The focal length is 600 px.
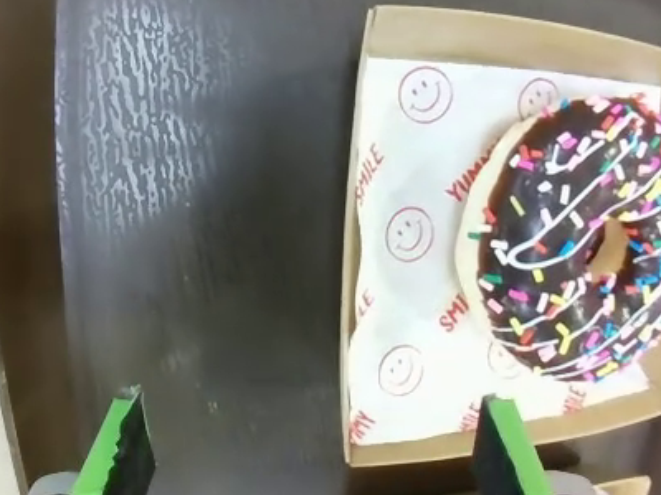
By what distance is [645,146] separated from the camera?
168 mm

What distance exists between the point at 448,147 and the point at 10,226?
5.30 inches

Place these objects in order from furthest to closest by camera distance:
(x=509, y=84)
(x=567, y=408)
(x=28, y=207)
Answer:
(x=567, y=408) > (x=509, y=84) > (x=28, y=207)

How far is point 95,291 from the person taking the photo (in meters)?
0.18

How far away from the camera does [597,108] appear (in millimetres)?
165

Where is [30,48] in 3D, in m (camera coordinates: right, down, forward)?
(-0.086, -0.058, 0.151)

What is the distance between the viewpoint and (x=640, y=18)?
0.677 feet

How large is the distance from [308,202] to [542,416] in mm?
125

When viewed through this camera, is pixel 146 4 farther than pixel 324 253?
No

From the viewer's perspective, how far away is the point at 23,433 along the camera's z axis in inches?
6.29

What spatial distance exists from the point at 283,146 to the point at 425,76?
1.98 inches

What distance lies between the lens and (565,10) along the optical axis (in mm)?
199

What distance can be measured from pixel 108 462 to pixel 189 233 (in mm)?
90

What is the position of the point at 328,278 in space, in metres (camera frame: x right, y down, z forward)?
(-0.001, 0.010, 0.204)

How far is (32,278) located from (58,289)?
0.050ft

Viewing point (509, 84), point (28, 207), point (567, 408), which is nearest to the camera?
point (28, 207)

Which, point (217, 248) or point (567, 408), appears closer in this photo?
point (217, 248)

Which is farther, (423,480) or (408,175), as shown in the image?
(423,480)

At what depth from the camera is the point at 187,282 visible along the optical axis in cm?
19.2

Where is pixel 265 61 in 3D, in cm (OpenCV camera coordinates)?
(-2.0, -5.9, 18.2)

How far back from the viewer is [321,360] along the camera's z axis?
21.1 cm

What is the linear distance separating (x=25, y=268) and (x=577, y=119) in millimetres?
168

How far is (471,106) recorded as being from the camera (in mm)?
184
